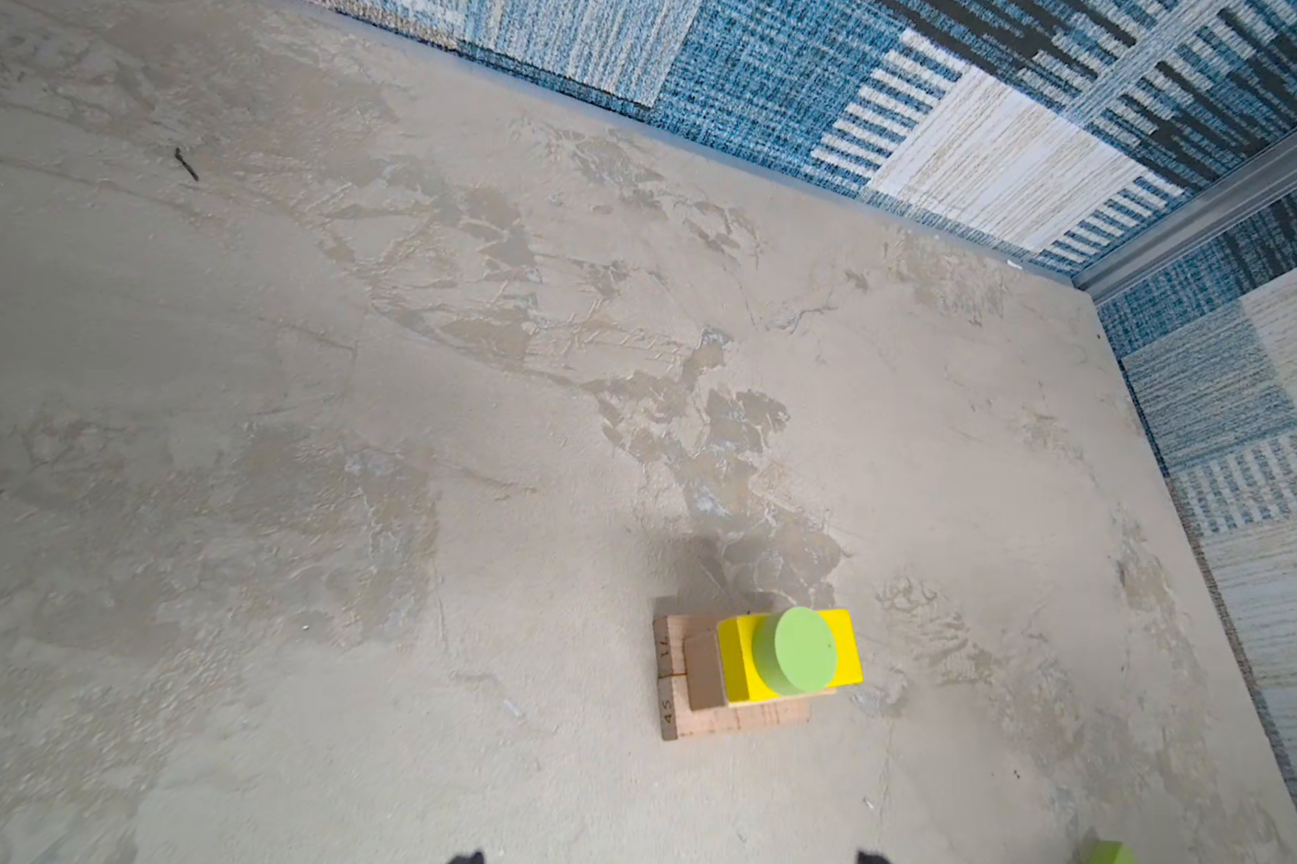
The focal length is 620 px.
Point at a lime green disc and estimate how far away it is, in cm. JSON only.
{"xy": [794, 642], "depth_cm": 23.4}
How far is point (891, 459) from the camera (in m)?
0.417
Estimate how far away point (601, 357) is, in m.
0.331
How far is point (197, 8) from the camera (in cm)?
29.1
